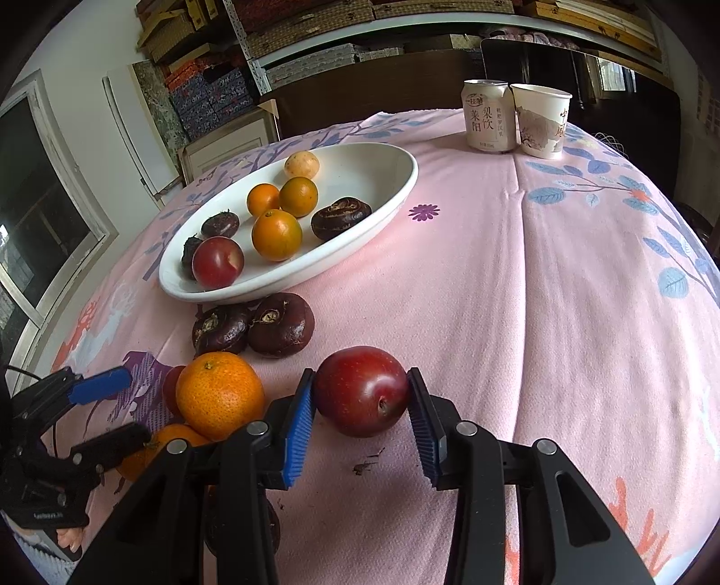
- Sweeping the paper cup away from the red plum means moving it which way in the image, right or left?
- Right.
- If the robot grabbed the paper cup when it meant to grab the red plum, did it err to the right or left?
- Right.
